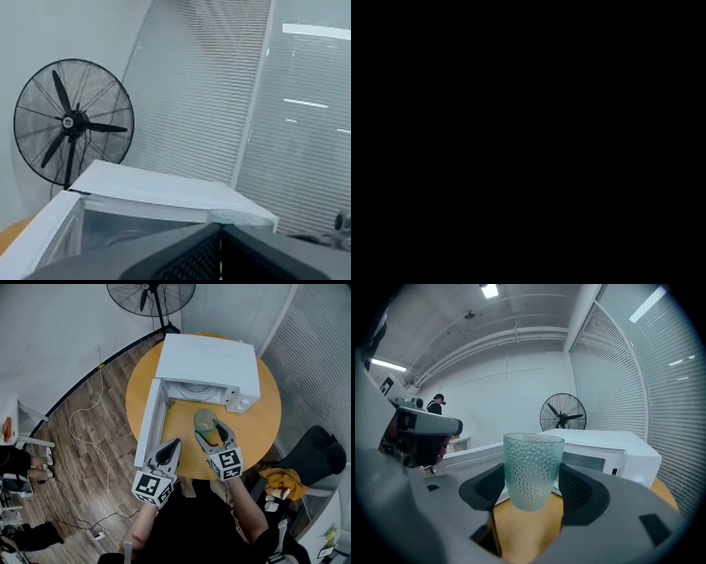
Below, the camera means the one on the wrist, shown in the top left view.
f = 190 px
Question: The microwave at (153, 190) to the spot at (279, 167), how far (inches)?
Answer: Best guess: 27.5 in.

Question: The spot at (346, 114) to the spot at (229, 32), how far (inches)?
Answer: Best guess: 33.6 in.

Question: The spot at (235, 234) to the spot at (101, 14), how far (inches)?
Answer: Best guess: 72.7 in.

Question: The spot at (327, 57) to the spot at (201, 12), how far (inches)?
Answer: Best guess: 36.8 in.

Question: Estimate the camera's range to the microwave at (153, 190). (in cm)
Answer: The microwave at (153, 190) sits about 40.9 cm away.

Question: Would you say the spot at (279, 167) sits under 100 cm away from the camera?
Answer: yes

